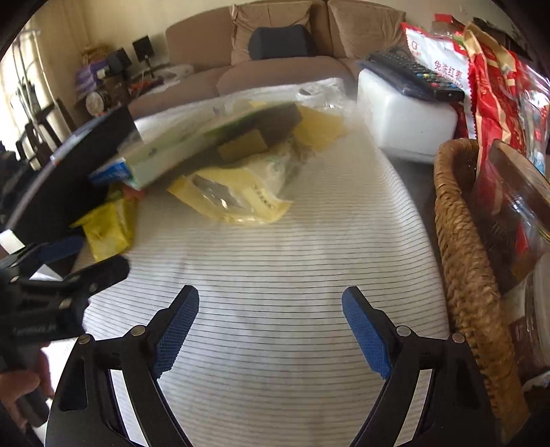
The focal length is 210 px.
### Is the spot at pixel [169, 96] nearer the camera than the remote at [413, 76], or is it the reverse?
The remote at [413, 76].

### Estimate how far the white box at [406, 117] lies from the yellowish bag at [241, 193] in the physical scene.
20.1 cm.

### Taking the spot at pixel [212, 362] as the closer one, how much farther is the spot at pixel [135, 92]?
77.6 cm.

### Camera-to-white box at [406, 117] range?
17.7 cm.

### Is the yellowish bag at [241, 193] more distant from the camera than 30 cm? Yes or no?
No.

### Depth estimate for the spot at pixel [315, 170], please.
22.8 cm.

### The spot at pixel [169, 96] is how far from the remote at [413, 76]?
108.7 cm.

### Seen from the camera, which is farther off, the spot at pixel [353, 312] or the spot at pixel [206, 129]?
The spot at pixel [206, 129].

